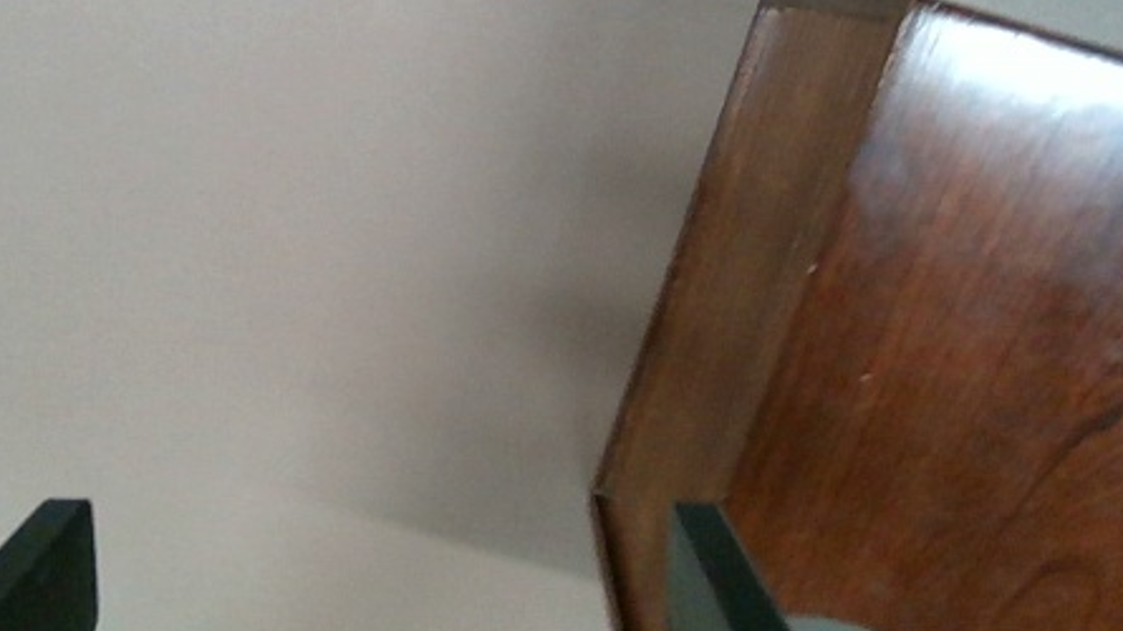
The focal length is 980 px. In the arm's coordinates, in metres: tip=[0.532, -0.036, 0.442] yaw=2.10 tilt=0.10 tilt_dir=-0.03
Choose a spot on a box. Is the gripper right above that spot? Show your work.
Box: at (962, 374)
Spot straight below the gripper: (463, 161)
Error right in the picture ~ 0.210 m
Error up in the picture ~ -0.060 m
Picture right, in the arm's axes = (cos(yaw), sin(yaw)) = (cos(2.10), sin(2.10)) = (-0.505, 0.863)
Picture up, in the arm's axes = (-sin(yaw), cos(yaw)) = (-0.863, -0.505)
Move = error right * picture right + error up * picture up = 0.210 * (-0.505, 0.863) + (-0.060) * (-0.863, -0.505) = (-0.054, 0.212) m
Target = tip + move = (0.532, -0.036) + (-0.054, 0.212) = (0.478, 0.176) m
Distance to move = sqrt((-0.054)**2 + 0.212**2) = 0.219 m
Lined up (within 0.02 m)? 0.219 >= 0.02, so no
